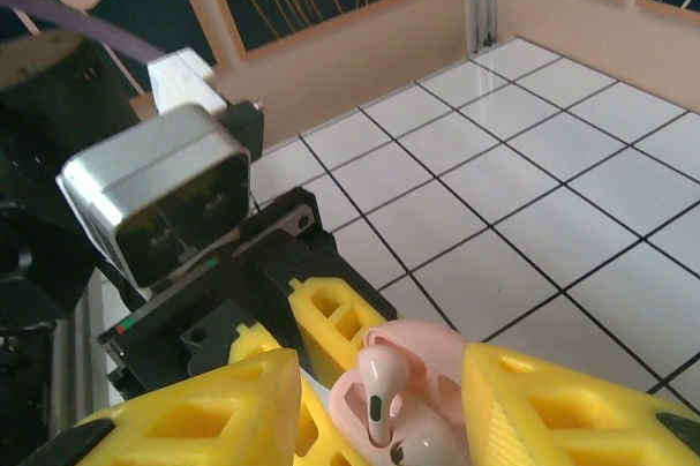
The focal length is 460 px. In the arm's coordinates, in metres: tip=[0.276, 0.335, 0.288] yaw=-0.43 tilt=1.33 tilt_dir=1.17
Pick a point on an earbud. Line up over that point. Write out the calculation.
Earbud: pixel (383, 367)
Going straight down, the gripper lands at: (402, 447)
Error right in the image ≈ -0.003 m
Error up in the image ≈ 0.015 m
Image right, in the arm's axes = (cos(yaw), sin(yaw)) = (cos(-0.43), sin(-0.43)) = (0.909, -0.417)
Image up, in the arm's axes = (-sin(yaw), cos(yaw)) = (0.417, 0.909)
Move = error right × image right + error up × image up = -0.003 × (0.909, -0.417) + 0.015 × (0.417, 0.909) = (0.004, 0.015) m
New position = tip + move = (0.276, 0.335) + (0.004, 0.015) = (0.280, 0.350) m
Distance to move = √(0.004² + 0.015²) = 0.016 m
Lined up before moving (within 0.02 m)? 0.016 < 0.02, so yes
